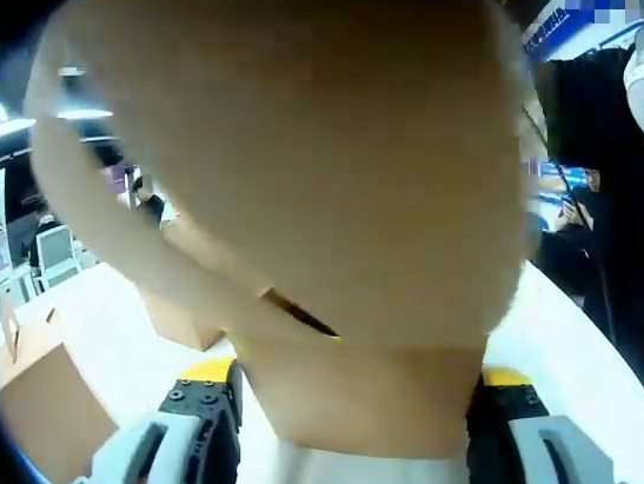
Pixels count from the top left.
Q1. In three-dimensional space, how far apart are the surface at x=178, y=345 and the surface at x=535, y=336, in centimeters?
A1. 33.8 centimeters

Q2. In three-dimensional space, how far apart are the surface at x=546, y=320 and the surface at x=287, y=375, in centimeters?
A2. 24.2 centimeters

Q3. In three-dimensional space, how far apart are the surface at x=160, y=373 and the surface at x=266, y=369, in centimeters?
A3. 15.9 centimeters

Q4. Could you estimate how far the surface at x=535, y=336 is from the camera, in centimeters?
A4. 14.6 centimeters

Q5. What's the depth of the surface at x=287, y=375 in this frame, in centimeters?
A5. 8.3 centimeters

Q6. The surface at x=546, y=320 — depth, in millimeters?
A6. 158 millimeters

